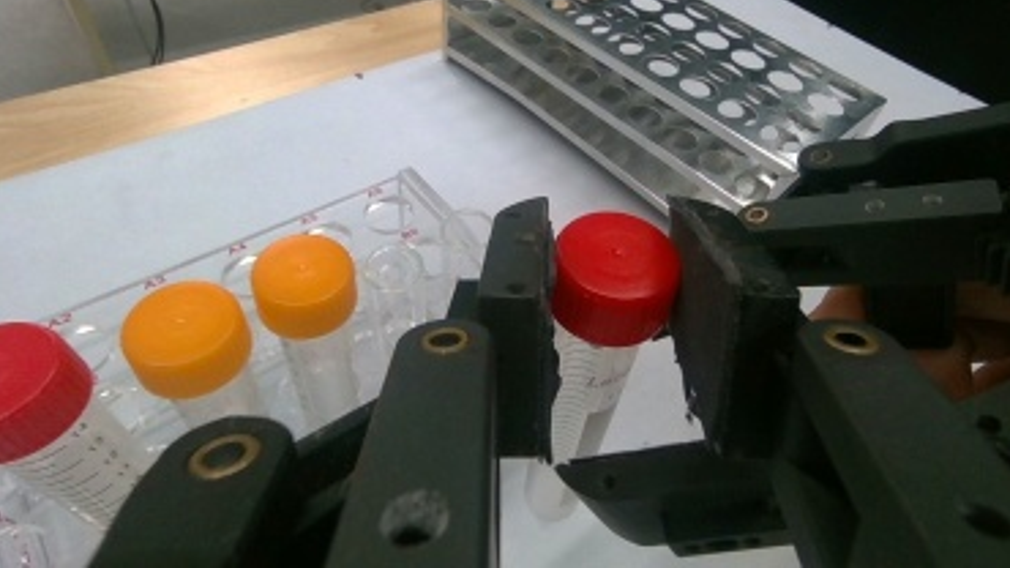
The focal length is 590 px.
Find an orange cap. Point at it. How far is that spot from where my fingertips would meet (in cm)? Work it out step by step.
Where the fingertips would meet: at (600, 251), depth: about 11.2 cm
Orange cap: at (184, 326), depth: about 11.0 cm
Ahead = object depth - fingertip depth = 11.0 - 11.2 = -0.2 cm
Right of the fingertips: about -7.8 cm
Down from the fingertips: about 1.4 cm
Straight-line distance = sqrt(ahead^2 + right^2 + down^2) = sqrt((-0.2)^2 + (-7.8)^2 + 1.4^2) = 7.9 cm
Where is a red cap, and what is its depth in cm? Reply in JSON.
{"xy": [618, 268], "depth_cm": 9.8}
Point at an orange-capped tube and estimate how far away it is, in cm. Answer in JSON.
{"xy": [304, 266], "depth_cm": 12.3}
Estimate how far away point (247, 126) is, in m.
0.332
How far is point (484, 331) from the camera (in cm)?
7.3
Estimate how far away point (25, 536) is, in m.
0.129
